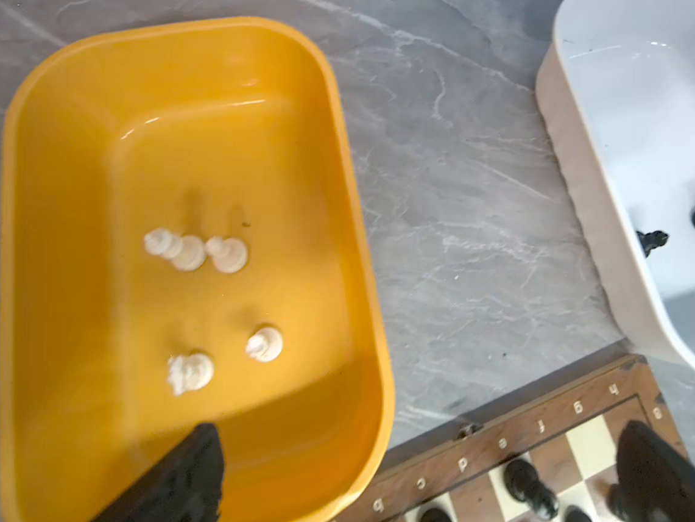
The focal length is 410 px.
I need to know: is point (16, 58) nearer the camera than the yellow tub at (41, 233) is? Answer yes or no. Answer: No.
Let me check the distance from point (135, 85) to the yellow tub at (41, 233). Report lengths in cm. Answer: About 9.3 centimeters, straight-line.
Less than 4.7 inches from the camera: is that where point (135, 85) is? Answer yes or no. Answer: No.
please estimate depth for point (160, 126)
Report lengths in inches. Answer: 11.5 inches from the camera.
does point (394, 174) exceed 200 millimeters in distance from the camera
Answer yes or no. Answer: Yes.
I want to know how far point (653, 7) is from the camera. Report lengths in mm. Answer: 251 millimeters.
